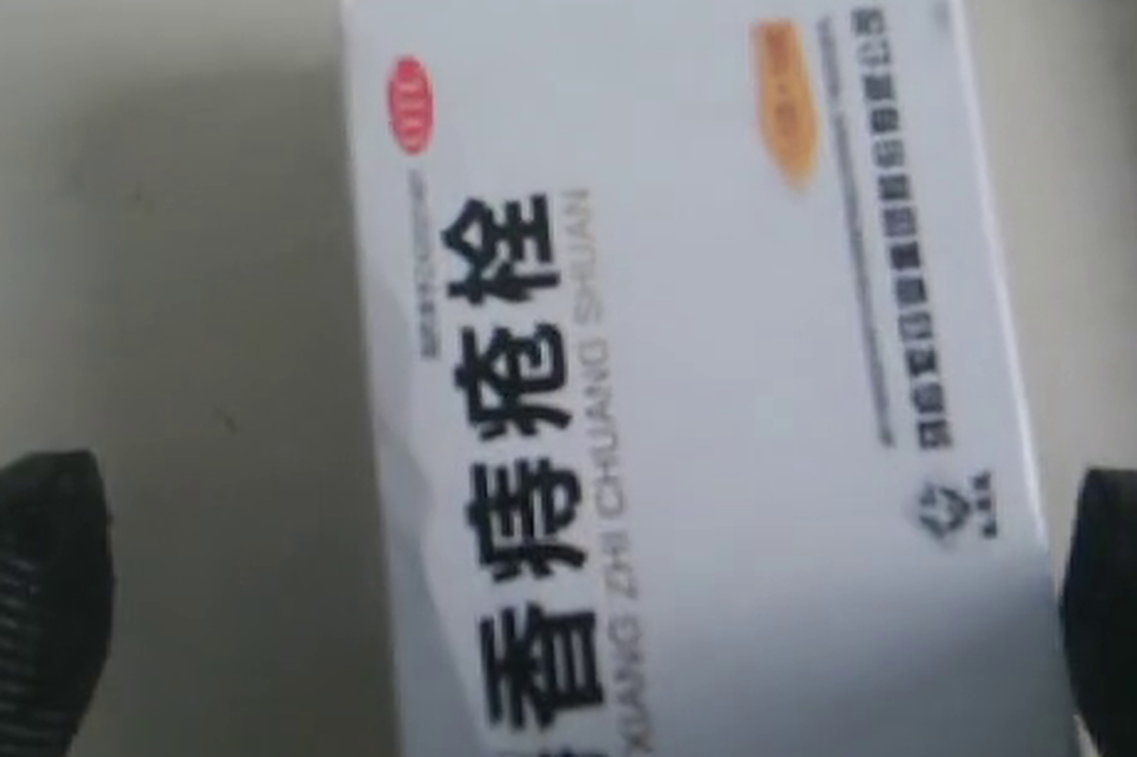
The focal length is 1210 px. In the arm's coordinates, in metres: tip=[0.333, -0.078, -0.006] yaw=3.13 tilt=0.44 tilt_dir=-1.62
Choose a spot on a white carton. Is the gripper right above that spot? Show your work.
White carton: pixel (698, 429)
Where the gripper would land: (608, 549)
Error right in the image ~ 0.007 m
Error up in the image ~ 0.014 m
Image right, in the arm's axes = (cos(yaw), sin(yaw)) = (cos(3.13), sin(3.13)) = (-1.000, 0.012)
Image up, in the arm's axes = (-sin(yaw), cos(yaw)) = (-0.012, -1.000)
Move = error right * image right + error up * image up = 0.007 * (-1.000, 0.012) + 0.014 * (-0.012, -1.000) = (-0.007, -0.014) m
Target = tip + move = (0.333, -0.078) + (-0.007, -0.014) = (0.326, -0.092) m
Distance to move = sqrt((-0.007)**2 + (-0.014)**2) = 0.016 m
Lined up (within 0.02 m)? 0.016 < 0.02, so yes
